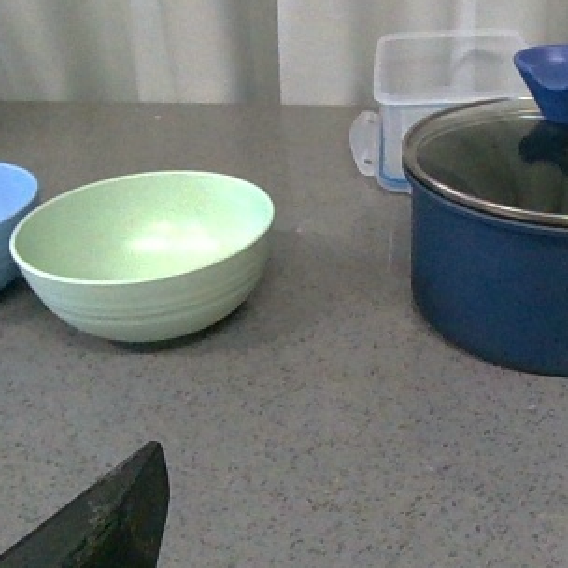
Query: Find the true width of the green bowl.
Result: roughly 121 mm
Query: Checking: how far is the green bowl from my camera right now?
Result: I'd estimate 441 mm.
